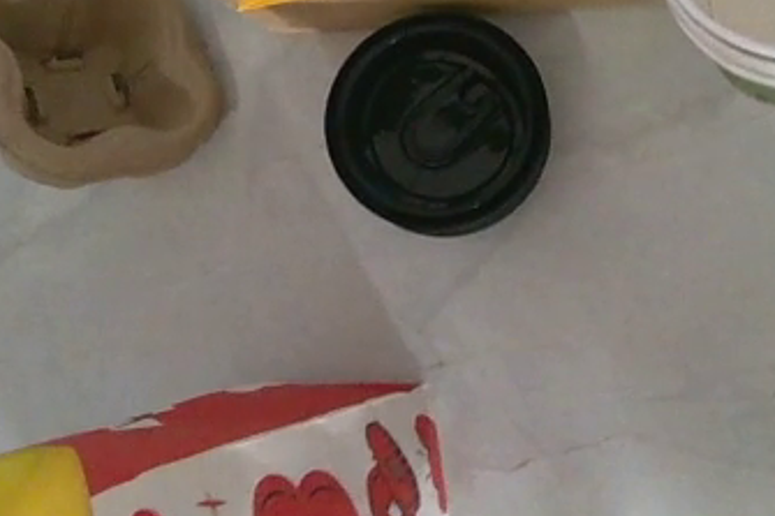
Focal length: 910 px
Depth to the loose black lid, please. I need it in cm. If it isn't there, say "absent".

From the viewpoint of this photo, the loose black lid is 38.5 cm away.

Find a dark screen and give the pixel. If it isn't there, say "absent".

absent

